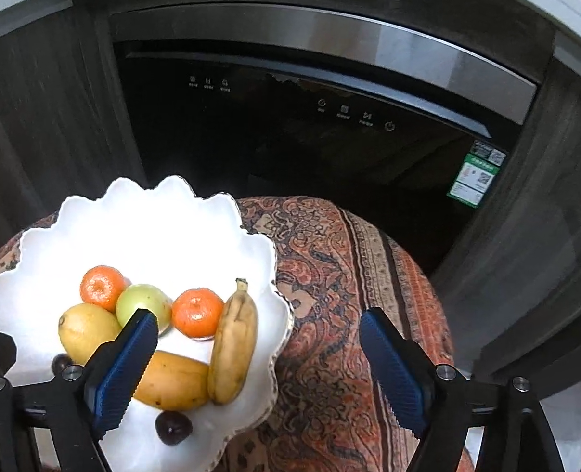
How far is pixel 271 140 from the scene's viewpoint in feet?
1.297

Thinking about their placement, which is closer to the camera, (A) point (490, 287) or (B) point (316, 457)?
(B) point (316, 457)

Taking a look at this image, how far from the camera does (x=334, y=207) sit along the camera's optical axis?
370 millimetres

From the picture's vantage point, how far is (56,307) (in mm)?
225

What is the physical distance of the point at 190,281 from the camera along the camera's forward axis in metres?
0.274

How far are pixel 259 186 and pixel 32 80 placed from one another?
0.422 m

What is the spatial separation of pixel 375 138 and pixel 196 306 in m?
0.268

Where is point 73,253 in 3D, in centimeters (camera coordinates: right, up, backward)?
(-22.6, -2.0, -25.0)

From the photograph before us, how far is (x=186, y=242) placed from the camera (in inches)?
11.09

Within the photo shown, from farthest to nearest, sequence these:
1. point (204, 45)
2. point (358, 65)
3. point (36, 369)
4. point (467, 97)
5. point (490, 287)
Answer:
point (490, 287)
point (204, 45)
point (358, 65)
point (467, 97)
point (36, 369)

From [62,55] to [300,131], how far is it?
41.2 cm

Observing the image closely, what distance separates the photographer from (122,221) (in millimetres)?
276

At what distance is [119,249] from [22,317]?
0.436 ft

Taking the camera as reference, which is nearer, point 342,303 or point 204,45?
point 342,303

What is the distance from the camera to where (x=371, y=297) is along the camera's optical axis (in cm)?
29.0

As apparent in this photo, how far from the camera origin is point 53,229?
0.238 metres

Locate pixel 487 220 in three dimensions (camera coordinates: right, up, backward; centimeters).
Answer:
(26.5, 1.8, -33.3)

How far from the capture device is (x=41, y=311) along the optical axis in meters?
0.212

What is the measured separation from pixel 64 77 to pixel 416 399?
57.2 cm

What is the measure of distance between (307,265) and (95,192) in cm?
47.1

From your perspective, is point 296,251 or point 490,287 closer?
point 296,251

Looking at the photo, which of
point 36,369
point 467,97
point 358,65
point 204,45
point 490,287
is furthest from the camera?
point 490,287

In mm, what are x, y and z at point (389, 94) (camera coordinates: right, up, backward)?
(111, 151, -285)
